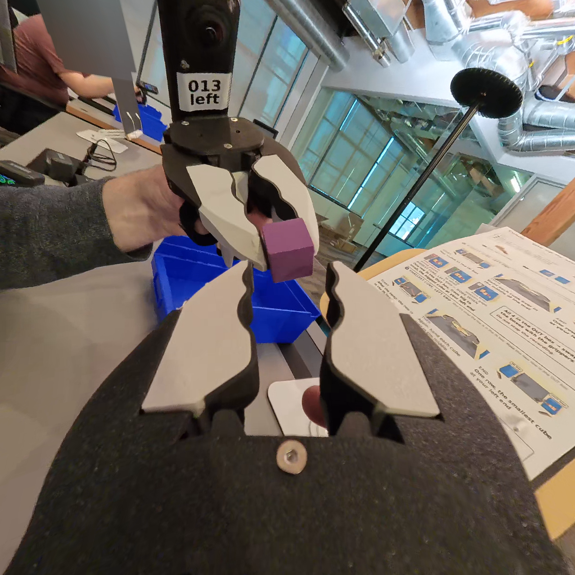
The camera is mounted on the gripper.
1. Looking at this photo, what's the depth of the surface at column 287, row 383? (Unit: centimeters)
45.6 centimeters.
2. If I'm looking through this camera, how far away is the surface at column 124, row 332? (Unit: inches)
14.9 inches.
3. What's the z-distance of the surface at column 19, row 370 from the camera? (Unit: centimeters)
27.6 centimeters.
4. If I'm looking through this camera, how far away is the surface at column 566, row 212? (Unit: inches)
73.0 inches.
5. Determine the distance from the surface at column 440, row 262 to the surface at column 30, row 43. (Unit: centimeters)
227.9 centimeters.
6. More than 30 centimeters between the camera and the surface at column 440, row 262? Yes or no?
Yes.
